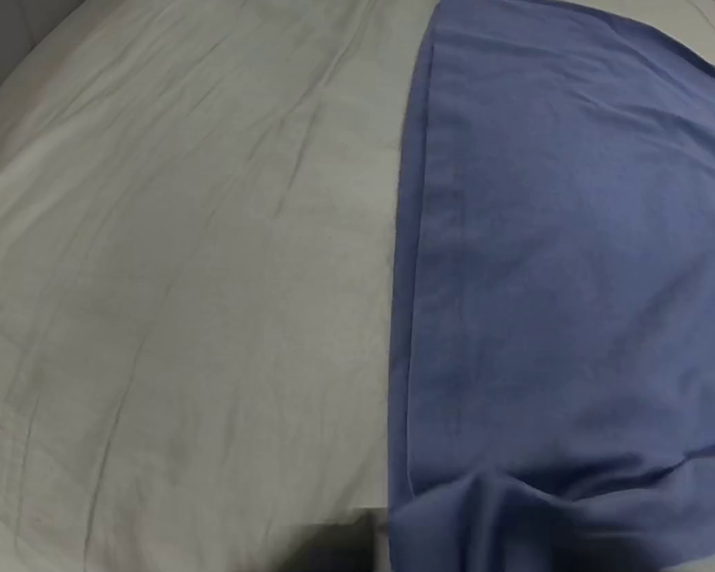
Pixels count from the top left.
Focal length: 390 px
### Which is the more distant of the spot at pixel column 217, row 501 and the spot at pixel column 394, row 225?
spot at pixel column 394, row 225

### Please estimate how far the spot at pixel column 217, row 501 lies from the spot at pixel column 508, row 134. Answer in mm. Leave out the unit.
220

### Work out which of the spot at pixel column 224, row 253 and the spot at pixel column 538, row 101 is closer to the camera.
spot at pixel column 224, row 253

